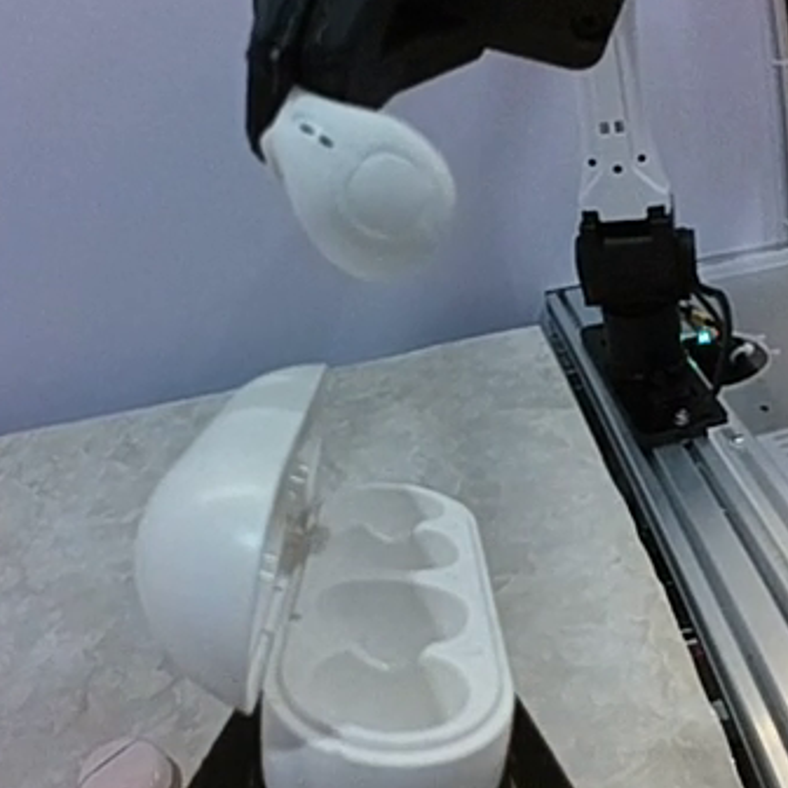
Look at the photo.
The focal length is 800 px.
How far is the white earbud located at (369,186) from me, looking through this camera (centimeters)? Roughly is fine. It's roughly 8 cm from the lens.
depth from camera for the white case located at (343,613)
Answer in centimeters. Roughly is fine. I'd say 8 cm.
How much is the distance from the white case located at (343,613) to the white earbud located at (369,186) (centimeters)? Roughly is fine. That's roughly 4 cm.
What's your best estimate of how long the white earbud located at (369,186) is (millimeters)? I make the white earbud located at (369,186) about 21 mm.
